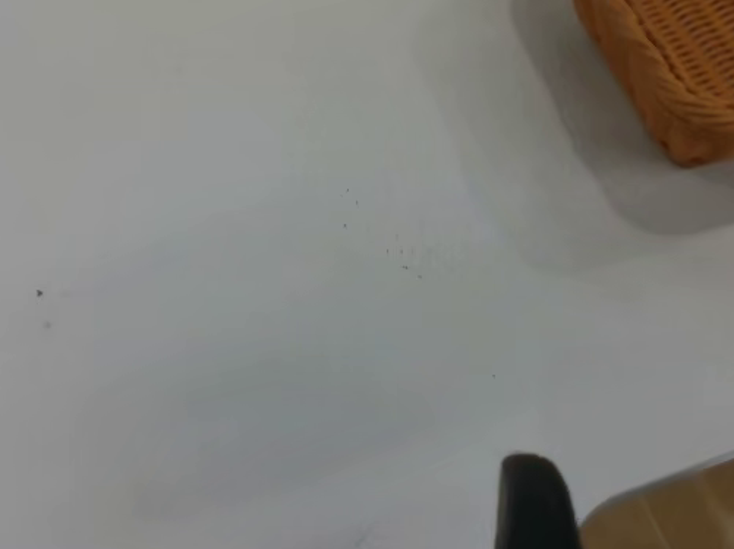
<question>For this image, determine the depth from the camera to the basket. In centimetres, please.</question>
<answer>50.8</answer>
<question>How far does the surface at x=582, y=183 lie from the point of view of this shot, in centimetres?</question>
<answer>48.0</answer>
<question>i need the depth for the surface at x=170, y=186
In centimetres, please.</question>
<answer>49.9</answer>
